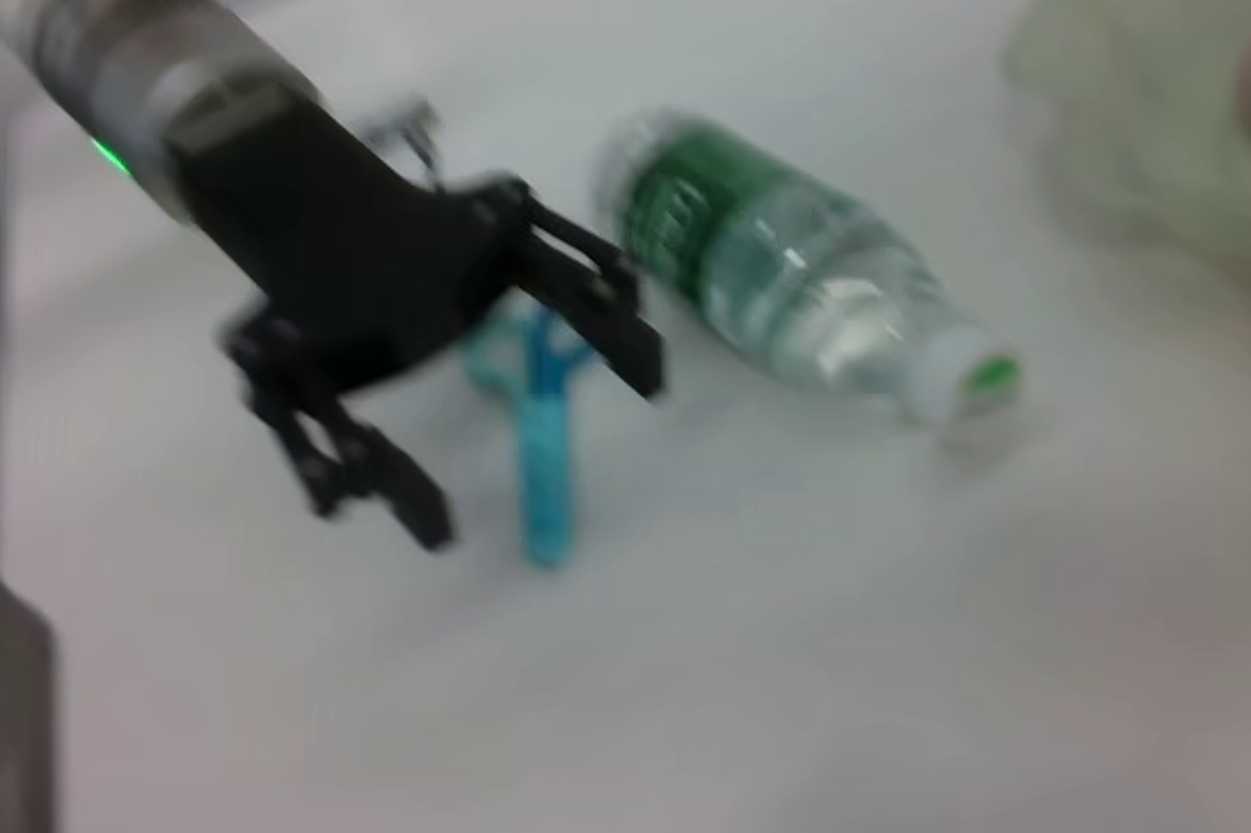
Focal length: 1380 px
depth to the bottle near x=803, y=273	418 millimetres
width of the bottle near x=803, y=273	61 millimetres
the scissors near x=540, y=477 depth	448 millimetres
est. distance the scissors near x=540, y=477 to the bottle near x=803, y=273	110 millimetres
